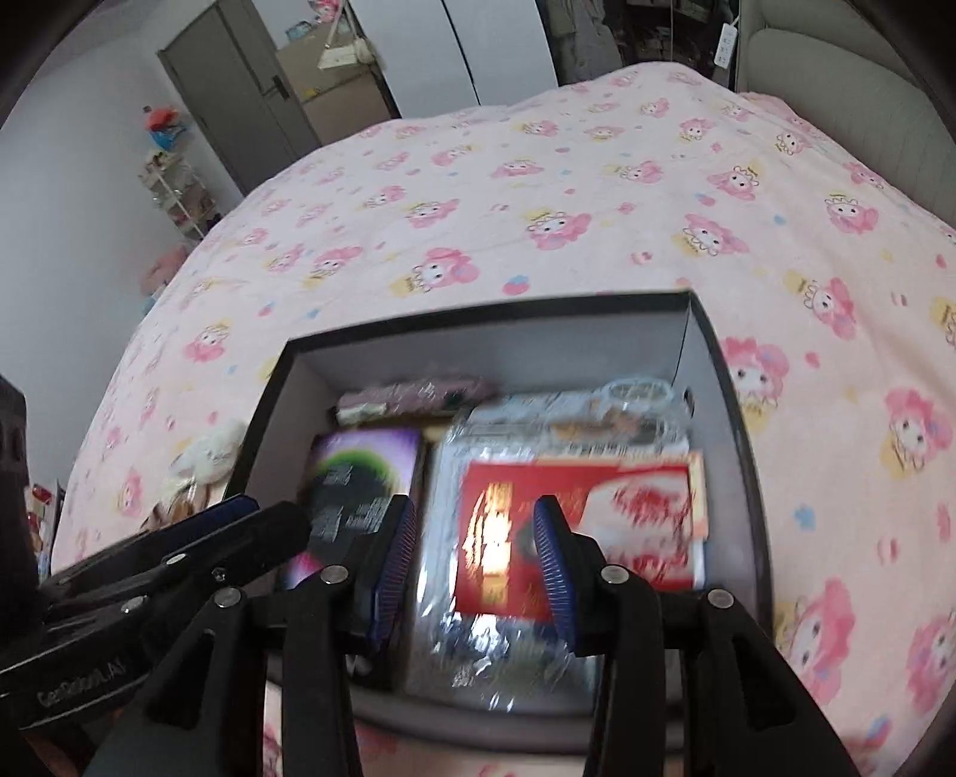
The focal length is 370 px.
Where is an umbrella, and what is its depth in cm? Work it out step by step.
Pixel: (413, 394)
Edge pixels: (412, 380), (416, 418)
Size in the image = √((416 − 412)² + (418 − 380)²) = 38 px
Physical size ≈ 2.9 cm
Depth = focal length × physical size ÷ size in the image = 370 × 2.9 ÷ 38 = 28.2 cm
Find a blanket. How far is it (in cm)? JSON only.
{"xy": [538, 179], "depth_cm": 47.9}
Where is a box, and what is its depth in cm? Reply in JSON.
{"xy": [717, 371], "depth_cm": 16.6}
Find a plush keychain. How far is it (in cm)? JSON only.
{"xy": [206, 457], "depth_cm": 31.6}
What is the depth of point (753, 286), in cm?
27.3
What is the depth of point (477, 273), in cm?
38.9
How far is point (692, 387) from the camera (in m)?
0.21
